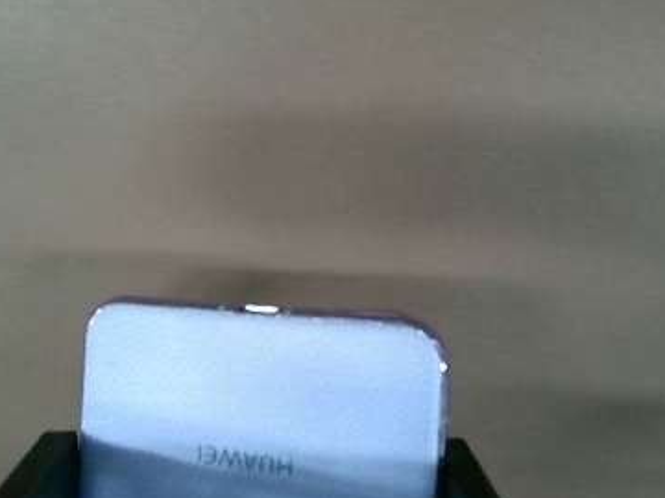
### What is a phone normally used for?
A phone is normally used for calling, messaging and going online.

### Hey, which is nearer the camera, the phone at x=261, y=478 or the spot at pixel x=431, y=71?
Closer: the phone at x=261, y=478

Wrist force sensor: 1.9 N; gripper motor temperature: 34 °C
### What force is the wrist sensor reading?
The wrist force sensor reads 1.9 N.

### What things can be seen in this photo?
A pale Huawei phone, two dark gripper fingers and a plain brownish surface are in view.

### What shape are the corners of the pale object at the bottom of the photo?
Its corners are rounded.

